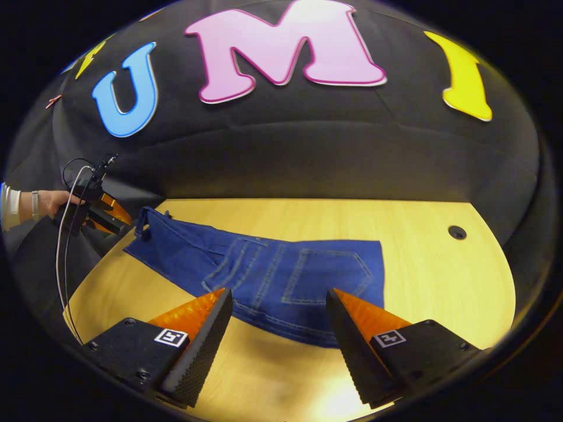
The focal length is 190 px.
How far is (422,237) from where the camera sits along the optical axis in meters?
0.316

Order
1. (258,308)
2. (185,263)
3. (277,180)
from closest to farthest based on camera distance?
(258,308) < (185,263) < (277,180)

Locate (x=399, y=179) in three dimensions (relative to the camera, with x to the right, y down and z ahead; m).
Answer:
(0.278, -0.086, 0.373)

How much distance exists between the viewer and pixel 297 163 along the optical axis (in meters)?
0.408

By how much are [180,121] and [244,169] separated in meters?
0.213

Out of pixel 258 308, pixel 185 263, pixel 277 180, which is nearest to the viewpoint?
pixel 258 308

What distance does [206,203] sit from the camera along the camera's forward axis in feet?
1.814

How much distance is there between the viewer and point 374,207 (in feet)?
1.387

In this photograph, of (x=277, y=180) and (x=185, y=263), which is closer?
(x=185, y=263)

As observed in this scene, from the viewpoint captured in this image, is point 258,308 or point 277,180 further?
point 277,180

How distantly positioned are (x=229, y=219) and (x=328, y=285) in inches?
12.35

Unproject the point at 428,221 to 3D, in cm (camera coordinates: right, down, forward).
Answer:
(35.0, 2.6, 34.5)

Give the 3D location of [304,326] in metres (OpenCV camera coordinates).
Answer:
(0.033, 0.179, 0.210)

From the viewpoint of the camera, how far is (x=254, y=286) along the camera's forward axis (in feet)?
0.889

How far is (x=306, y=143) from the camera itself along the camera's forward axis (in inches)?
14.24

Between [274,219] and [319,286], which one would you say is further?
[274,219]

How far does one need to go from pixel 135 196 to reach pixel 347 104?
2.685 feet

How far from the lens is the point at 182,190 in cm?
55.6

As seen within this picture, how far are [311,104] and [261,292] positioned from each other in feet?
1.239

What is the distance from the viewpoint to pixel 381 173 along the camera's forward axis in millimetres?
375

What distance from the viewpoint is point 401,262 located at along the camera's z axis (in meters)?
0.283

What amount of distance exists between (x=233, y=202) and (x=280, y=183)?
16.2 centimetres

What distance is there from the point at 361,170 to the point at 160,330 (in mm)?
436
